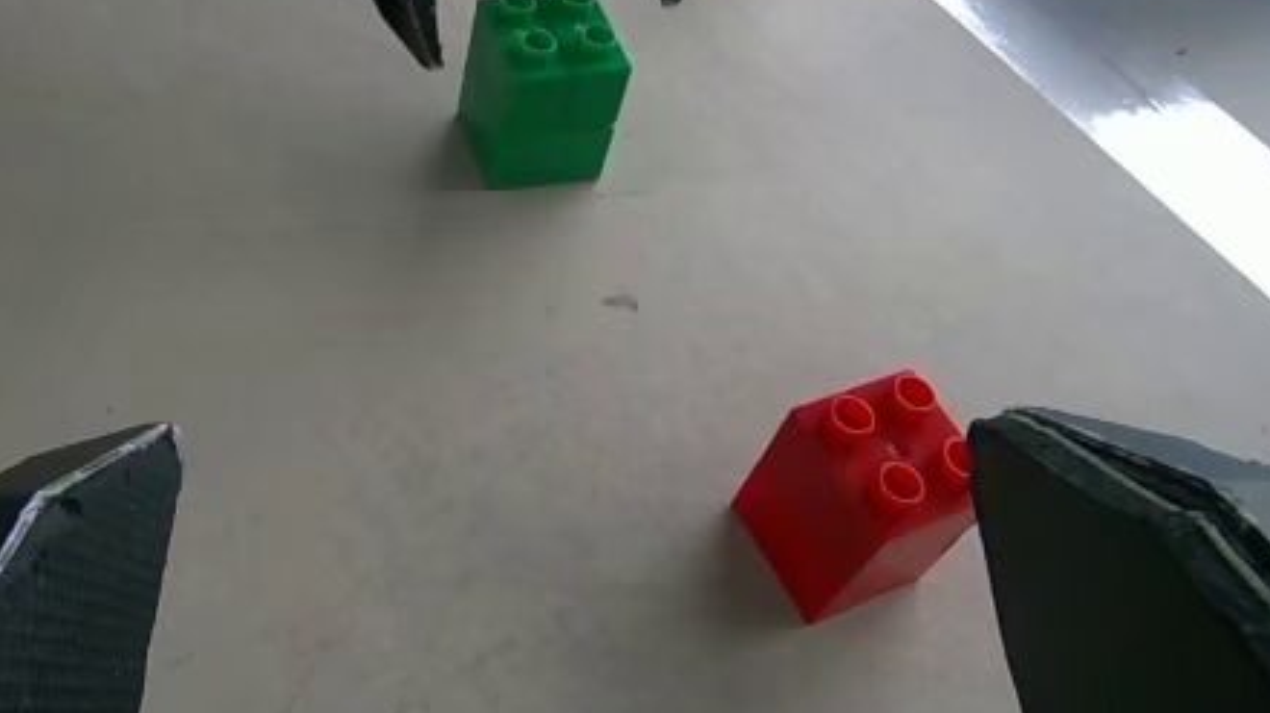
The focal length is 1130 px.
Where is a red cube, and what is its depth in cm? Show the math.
Position in the image: (855, 500)
Edges: (762, 553), (959, 427)
Size in the image = √((959 − 762)² + (553 − 427)²) = 234 px
Physical size ≈ 4.5 cm
Distance from the camera = focal length × physical size / size in the image = 1130 × 4.5 / 234 = 21.7 cm
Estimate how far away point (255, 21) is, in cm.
30.6
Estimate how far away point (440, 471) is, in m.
0.231
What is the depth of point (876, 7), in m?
0.347
